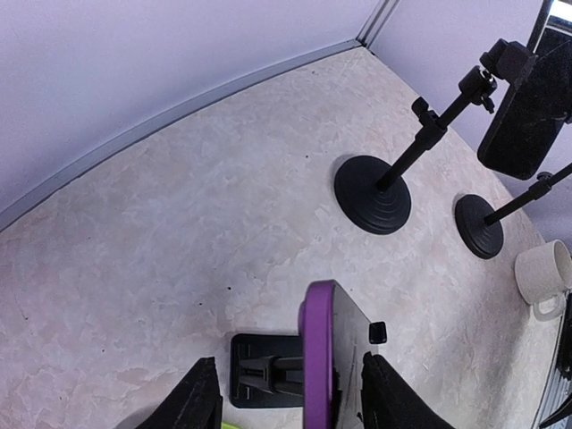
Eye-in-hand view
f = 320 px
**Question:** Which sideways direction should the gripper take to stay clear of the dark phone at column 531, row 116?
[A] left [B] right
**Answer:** [A] left

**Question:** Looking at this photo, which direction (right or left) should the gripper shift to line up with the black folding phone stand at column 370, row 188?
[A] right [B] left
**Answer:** [A] right

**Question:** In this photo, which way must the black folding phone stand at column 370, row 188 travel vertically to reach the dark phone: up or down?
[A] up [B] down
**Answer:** [A] up

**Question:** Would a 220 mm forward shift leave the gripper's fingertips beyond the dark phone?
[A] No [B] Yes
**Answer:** [B] Yes

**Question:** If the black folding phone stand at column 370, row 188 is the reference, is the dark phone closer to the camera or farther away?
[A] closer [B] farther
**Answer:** [A] closer

